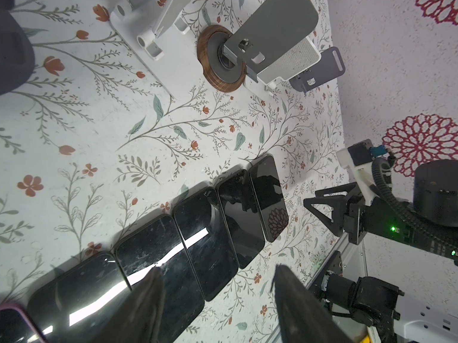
The distance from the gripper fingertips to the pink phone near <5, 325> is what? Report lengths in centimetres. Answer in a sentence.
The pink phone near <5, 325> sits 19.7 cm from the gripper's fingertips.
distance gripper fingertips→the large dark phone near <197, 214>? Report lengths in centimetres. Answer in a sentence.
The large dark phone near <197, 214> is located 18.4 cm from the end effector's fingertips.
